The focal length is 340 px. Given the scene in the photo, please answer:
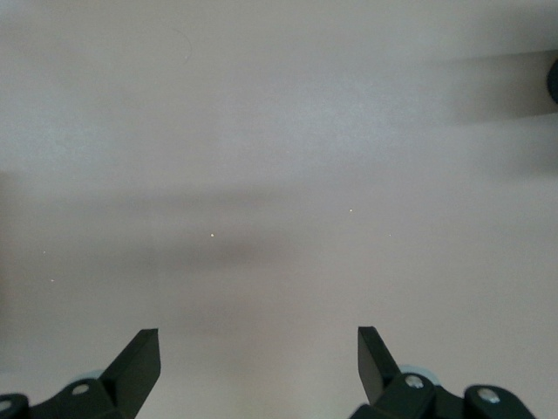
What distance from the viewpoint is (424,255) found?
0.593m

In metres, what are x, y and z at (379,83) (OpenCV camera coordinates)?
(0.160, -0.207, 0.547)

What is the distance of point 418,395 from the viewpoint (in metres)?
0.098

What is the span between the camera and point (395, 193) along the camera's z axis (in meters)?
0.576

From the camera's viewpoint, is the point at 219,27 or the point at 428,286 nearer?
the point at 219,27

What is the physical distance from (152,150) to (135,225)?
13.7 centimetres

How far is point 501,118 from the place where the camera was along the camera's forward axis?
550 mm

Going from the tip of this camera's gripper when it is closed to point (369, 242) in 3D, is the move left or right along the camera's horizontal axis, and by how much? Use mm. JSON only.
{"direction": "right", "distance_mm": 165}

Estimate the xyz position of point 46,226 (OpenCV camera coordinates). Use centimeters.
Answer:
(-42.4, 2.8, 60.4)

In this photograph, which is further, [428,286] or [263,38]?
[428,286]

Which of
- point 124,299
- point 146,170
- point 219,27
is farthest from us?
point 124,299

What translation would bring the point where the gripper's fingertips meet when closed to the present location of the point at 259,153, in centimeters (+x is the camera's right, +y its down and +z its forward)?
(-2.6, -15.7, 40.8)

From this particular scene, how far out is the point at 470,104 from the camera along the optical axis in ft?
1.796

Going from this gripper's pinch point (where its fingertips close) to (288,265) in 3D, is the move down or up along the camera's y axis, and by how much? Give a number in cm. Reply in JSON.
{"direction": "down", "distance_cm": 3.8}

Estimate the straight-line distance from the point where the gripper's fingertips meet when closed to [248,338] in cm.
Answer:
50.1

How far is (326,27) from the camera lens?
0.535 meters

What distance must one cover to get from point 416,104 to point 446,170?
0.123 m

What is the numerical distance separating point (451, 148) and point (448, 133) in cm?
2.5

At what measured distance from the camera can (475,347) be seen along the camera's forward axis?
62.0cm

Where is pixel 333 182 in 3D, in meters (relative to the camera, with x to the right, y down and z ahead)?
(0.089, -0.049, 0.576)

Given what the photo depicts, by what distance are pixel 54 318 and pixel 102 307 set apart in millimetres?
98

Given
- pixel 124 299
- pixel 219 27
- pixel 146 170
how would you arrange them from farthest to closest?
pixel 124 299
pixel 146 170
pixel 219 27

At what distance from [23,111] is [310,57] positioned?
0.495 m

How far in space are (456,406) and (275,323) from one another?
54.8cm

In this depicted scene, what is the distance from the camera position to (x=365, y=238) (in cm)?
59.1

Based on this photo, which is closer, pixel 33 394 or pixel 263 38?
pixel 263 38

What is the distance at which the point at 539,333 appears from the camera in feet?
2.004
